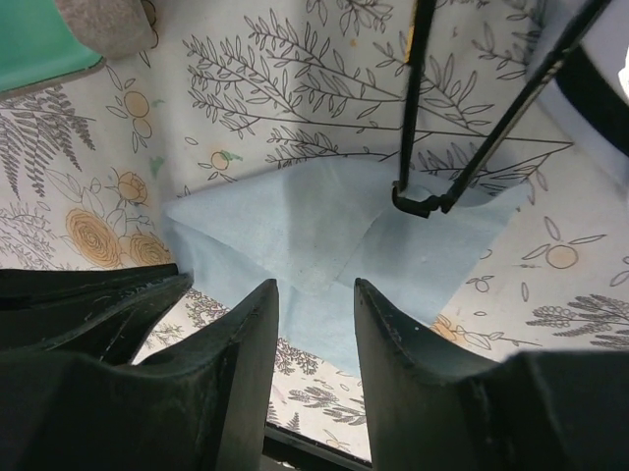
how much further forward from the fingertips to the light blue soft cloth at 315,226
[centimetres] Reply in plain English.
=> The light blue soft cloth at 315,226 lies ahead of the gripper tips, along the gripper axis, by 2.4 centimeters.
